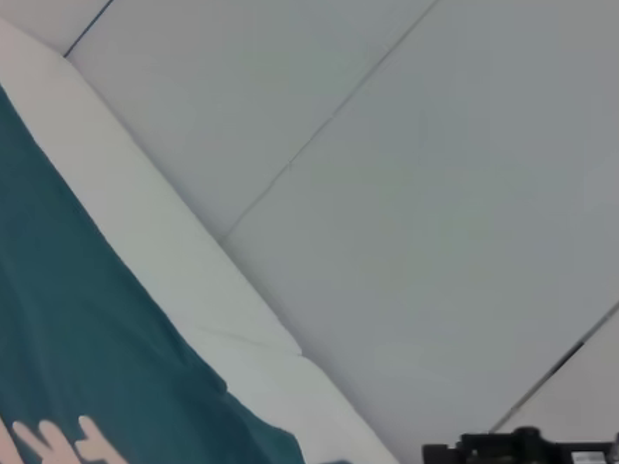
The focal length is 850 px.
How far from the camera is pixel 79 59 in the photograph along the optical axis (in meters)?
1.156

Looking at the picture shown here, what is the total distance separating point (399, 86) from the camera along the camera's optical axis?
964 mm

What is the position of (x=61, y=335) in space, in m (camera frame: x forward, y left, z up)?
(0.512, 0.149, -0.062)

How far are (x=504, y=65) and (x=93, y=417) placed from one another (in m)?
0.622

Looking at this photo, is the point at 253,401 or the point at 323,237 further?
the point at 323,237

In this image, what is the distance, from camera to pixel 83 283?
1.967ft

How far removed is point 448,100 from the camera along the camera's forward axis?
0.937m

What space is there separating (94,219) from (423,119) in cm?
39.2

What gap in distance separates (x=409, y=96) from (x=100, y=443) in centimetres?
61.0

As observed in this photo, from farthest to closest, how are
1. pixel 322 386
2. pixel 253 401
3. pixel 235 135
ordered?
pixel 235 135, pixel 322 386, pixel 253 401

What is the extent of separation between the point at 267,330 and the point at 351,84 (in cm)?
30.8

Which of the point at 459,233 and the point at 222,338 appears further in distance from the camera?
the point at 459,233

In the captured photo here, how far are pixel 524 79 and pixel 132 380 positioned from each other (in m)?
0.559

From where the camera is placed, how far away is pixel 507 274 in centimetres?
87.3

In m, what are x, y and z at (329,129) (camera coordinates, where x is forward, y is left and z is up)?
(0.991, -0.023, 0.119)

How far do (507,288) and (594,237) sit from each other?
96 mm

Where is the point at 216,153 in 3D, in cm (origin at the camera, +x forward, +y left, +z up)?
(104.7, 11.4, 9.7)

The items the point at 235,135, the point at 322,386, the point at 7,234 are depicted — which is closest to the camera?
the point at 7,234

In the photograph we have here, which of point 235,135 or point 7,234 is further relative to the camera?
point 235,135

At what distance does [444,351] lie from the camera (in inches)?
34.74

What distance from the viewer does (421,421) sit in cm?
87.7

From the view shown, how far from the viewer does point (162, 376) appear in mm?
578

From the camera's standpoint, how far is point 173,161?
1070 millimetres
